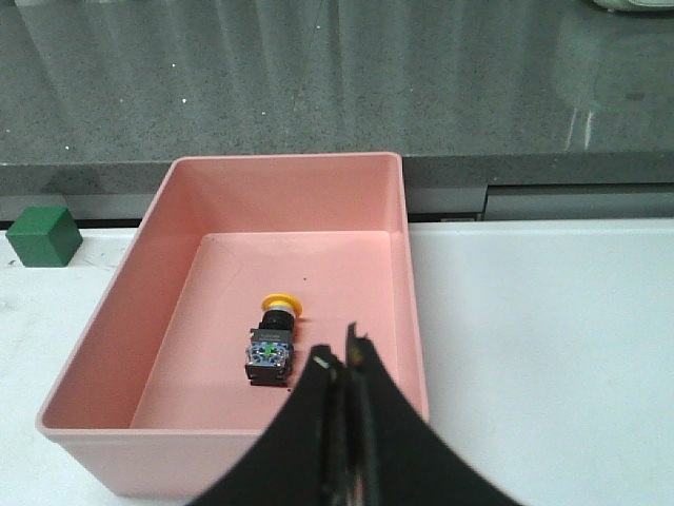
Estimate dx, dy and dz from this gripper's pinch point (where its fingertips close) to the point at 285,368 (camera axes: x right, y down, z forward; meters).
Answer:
(-0.043, 0.075, 0.320)

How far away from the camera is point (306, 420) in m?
0.082

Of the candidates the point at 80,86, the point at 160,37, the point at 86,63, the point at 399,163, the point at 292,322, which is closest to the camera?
the point at 292,322

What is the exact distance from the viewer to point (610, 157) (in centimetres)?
54.0

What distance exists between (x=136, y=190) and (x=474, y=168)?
376 mm

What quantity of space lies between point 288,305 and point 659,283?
36.6 cm

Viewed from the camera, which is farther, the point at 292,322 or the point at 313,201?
the point at 313,201

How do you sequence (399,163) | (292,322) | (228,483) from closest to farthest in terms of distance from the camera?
1. (228,483)
2. (292,322)
3. (399,163)

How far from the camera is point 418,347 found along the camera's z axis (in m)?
0.342

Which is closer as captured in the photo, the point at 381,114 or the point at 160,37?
the point at 381,114

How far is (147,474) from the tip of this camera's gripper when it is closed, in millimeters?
297

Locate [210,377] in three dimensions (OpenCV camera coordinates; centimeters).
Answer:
(-10.8, 12.0, 45.5)

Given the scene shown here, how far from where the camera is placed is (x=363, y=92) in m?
0.679

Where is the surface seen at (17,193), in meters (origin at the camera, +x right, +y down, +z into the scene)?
(-0.364, -0.054, 0.602)

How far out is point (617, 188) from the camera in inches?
22.88

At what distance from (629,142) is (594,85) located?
0.143 metres

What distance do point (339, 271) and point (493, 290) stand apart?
157mm

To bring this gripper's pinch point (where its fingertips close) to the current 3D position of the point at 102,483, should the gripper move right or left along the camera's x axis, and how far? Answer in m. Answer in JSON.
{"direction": "left", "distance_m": 0.167}

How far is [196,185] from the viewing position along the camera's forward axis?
562 millimetres

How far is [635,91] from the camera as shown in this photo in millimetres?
641

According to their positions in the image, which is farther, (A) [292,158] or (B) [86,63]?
(B) [86,63]

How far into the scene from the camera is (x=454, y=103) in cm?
64.0

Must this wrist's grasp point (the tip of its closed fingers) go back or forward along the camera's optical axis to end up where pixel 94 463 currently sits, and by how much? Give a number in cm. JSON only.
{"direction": "forward", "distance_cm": 22.8}

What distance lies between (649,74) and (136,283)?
670mm

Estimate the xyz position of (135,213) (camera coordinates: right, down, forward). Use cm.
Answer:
(-23.5, -3.2, 61.9)

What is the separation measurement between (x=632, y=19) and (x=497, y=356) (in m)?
0.673

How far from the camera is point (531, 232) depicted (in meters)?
0.583
